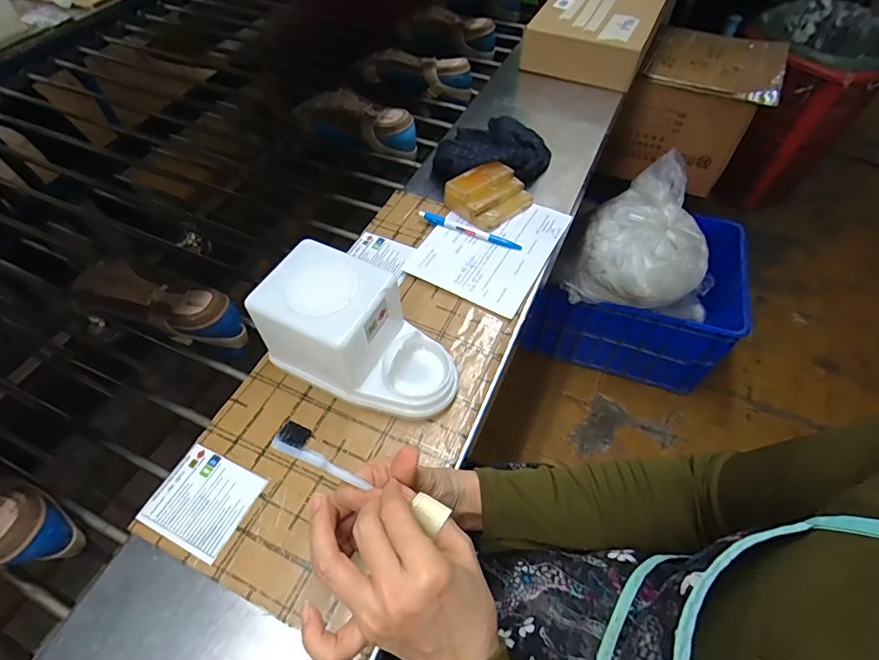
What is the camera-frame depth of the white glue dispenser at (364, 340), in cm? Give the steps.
Edge pixels: (249, 293), (457, 392)
Actual size parallel to the image plane: about 22.2 cm
Size in the image = sqrt((457 - 249)^2 + (392 - 293)^2) = 230 px
Focal length: about 460 px
Distance from the camera = focal length * actual size / size in the image = 460 * 22.2 / 230 = 44.4 cm
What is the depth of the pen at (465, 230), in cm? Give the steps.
Edge pixels: (418, 214), (522, 249)
Actual size parallel to the image plane: about 14.1 cm
Size in the image = sqrt((522 - 418)^2 + (249 - 214)^2) = 110 px
Distance from the camera = focal length * actual size / size in the image = 460 * 14.1 / 110 = 59.0 cm
